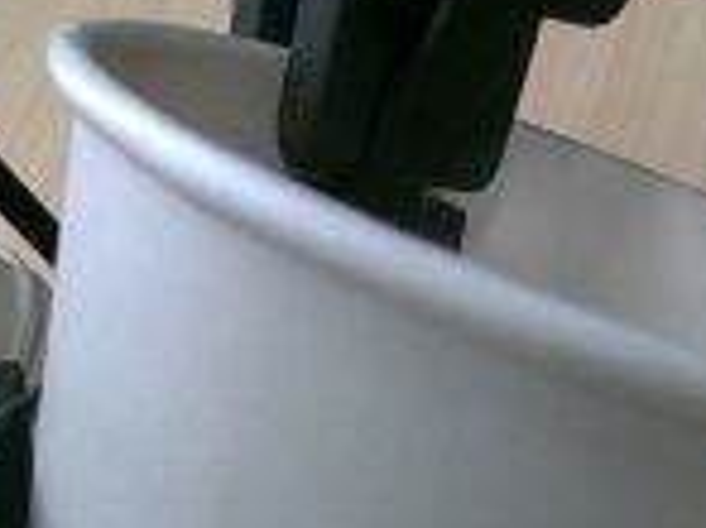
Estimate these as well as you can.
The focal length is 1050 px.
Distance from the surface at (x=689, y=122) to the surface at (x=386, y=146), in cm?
14.6 centimetres
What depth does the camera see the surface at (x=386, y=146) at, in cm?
9.8 centimetres
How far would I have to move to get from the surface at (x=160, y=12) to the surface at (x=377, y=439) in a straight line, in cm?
37.1 centimetres
